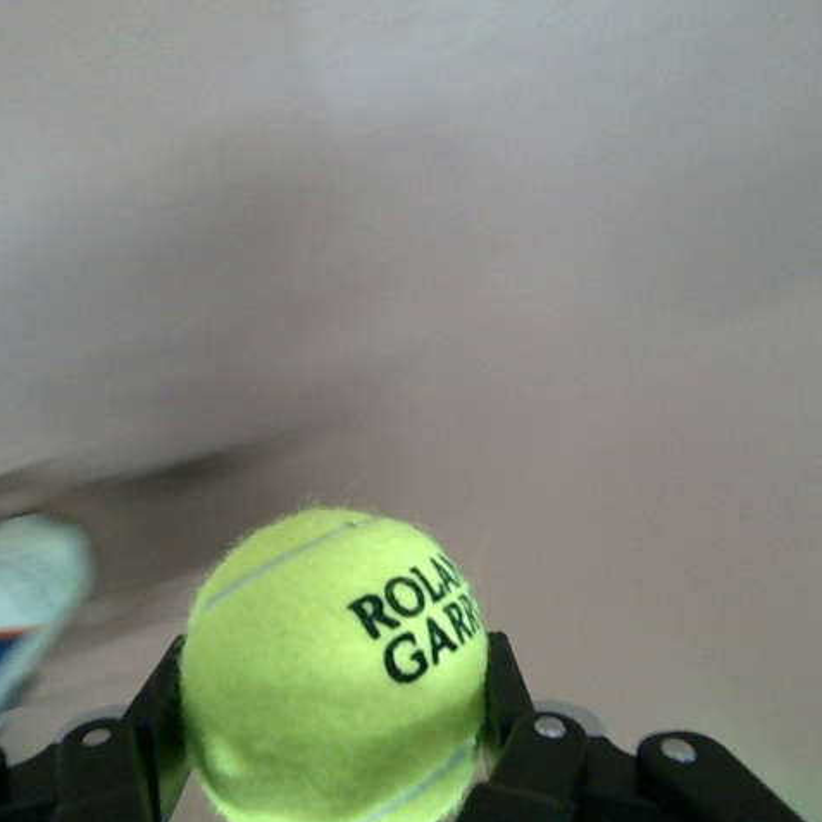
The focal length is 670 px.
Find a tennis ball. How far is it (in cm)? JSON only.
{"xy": [333, 664], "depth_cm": 11.7}
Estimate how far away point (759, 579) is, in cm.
46.8
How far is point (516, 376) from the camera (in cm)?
39.8
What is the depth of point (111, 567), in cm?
45.6
